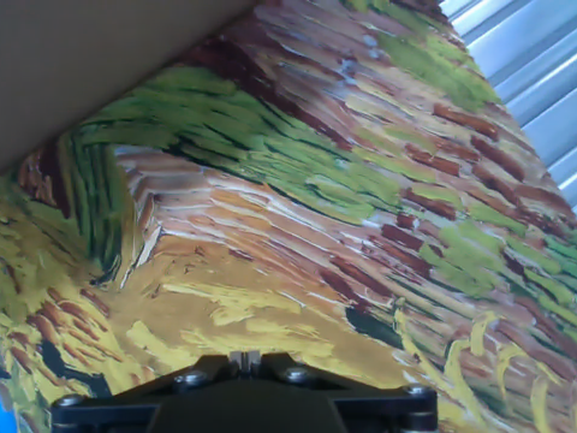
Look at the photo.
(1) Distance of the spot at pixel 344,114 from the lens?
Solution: 428 millimetres
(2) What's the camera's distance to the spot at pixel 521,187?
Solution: 450 millimetres
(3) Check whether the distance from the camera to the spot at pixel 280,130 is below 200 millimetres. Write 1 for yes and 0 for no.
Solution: 0
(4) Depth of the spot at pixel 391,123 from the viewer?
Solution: 434 millimetres
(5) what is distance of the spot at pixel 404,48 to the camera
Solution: 435 millimetres
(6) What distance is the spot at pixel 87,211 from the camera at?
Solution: 396 millimetres
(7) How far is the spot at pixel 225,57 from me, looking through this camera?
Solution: 411 millimetres
